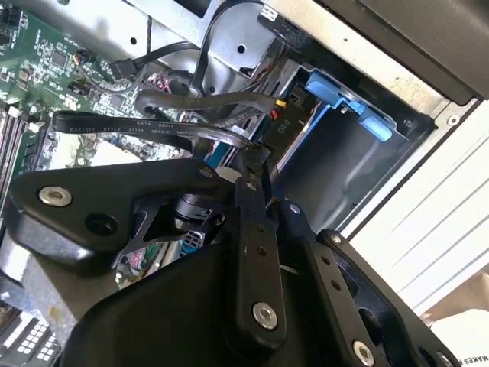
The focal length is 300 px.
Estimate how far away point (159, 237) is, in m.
0.107
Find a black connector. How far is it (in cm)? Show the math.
Pixel: (123, 69)
Endpoints: (112, 73), (135, 65)
Size in pixels = √((135 − 112)² + (73 − 65)²) = 24 px
Real size ≈ 2.0 cm
Depth = focal length × real size / size in pixels = 300 × 2.0 / 24 = 25.0 cm
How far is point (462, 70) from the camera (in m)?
0.122
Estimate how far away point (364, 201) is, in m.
0.162
